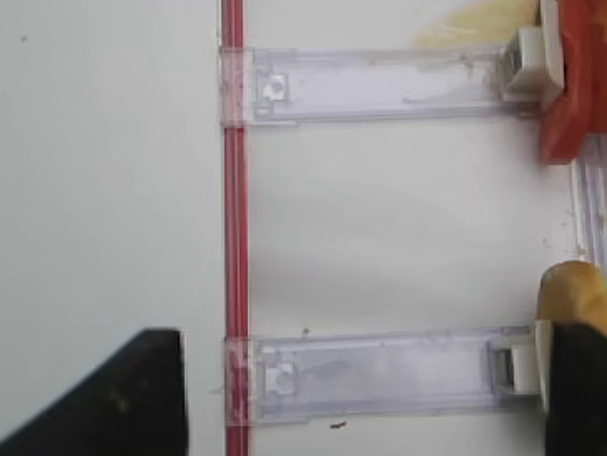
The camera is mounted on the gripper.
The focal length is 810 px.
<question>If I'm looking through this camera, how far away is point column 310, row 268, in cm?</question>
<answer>Somewhere near 38 cm.</answer>
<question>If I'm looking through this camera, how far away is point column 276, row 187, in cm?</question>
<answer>Somewhere near 39 cm.</answer>
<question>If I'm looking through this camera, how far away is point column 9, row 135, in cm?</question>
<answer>Somewhere near 40 cm.</answer>
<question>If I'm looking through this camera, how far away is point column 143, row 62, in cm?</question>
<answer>Somewhere near 40 cm.</answer>
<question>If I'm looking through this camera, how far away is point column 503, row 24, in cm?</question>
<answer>Somewhere near 39 cm.</answer>
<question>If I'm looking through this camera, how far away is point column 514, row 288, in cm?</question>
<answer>Somewhere near 37 cm.</answer>
